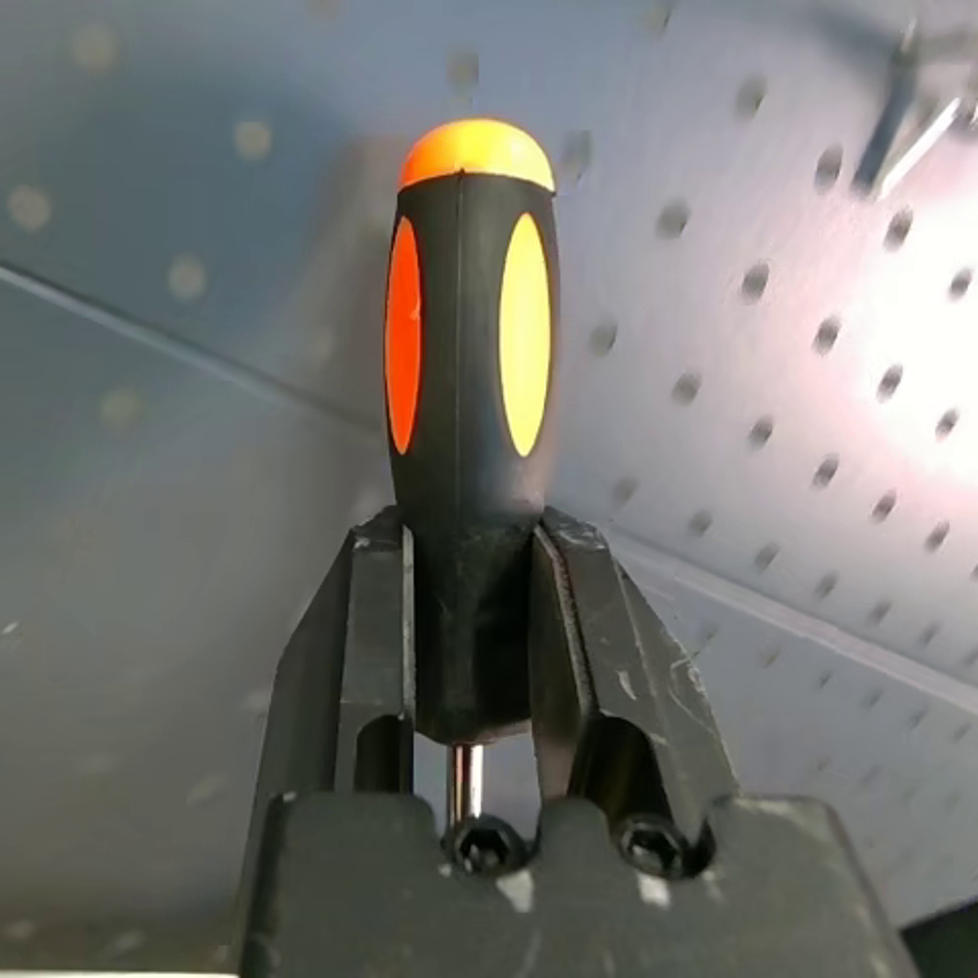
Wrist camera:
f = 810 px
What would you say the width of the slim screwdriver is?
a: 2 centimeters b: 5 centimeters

a

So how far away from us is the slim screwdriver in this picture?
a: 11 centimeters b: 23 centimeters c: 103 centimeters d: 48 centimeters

a

